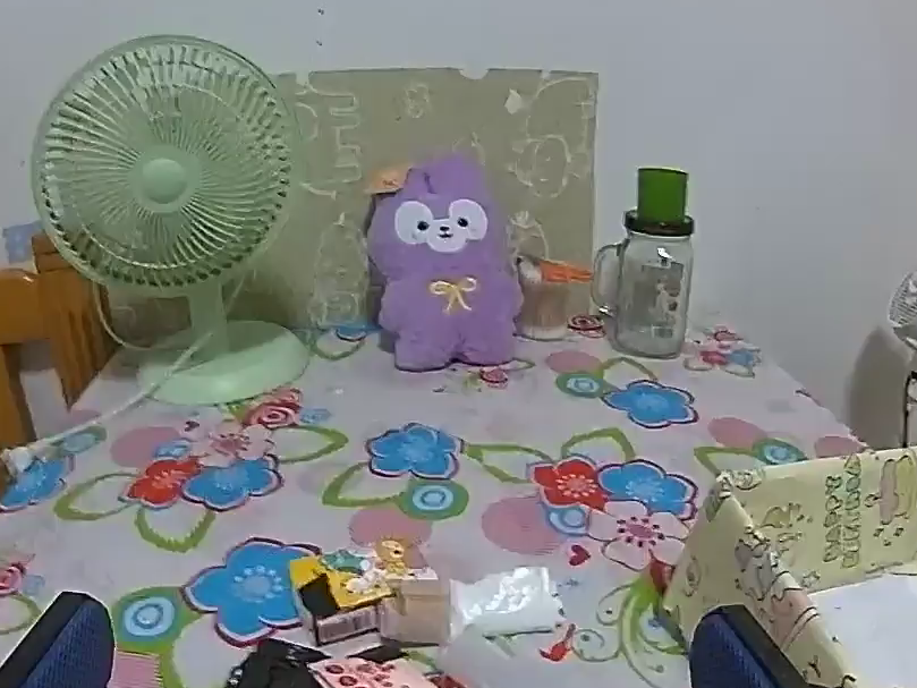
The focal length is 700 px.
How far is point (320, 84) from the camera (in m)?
0.68
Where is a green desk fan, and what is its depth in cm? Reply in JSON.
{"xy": [166, 147], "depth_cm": 48.3}
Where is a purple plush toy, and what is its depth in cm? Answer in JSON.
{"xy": [436, 234], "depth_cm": 66.3}
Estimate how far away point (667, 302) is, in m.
0.66
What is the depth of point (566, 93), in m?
0.70
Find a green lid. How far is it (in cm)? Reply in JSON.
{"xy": [657, 188], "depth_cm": 62.0}
